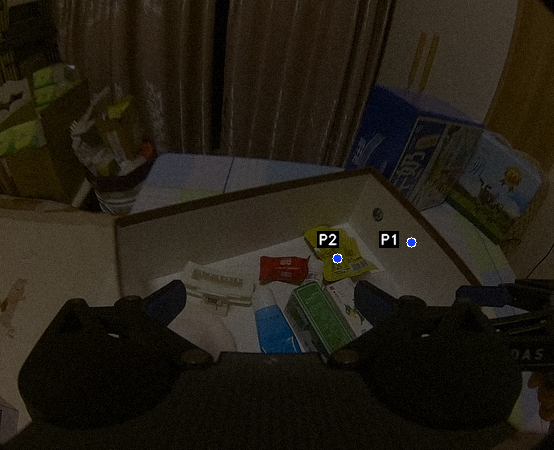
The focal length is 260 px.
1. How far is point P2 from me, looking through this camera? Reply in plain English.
Depth: 35 cm.
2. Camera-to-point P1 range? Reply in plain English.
Its depth is about 31 cm.
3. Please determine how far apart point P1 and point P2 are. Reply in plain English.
approx 11 cm
